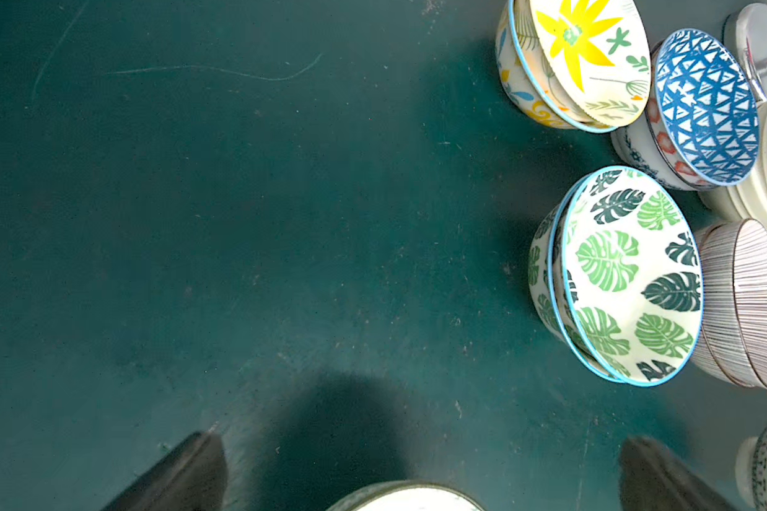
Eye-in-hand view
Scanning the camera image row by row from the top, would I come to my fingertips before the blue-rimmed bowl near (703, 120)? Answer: no
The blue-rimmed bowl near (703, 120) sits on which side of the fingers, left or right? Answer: right
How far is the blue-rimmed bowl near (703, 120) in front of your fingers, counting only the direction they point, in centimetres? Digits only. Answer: 29.5
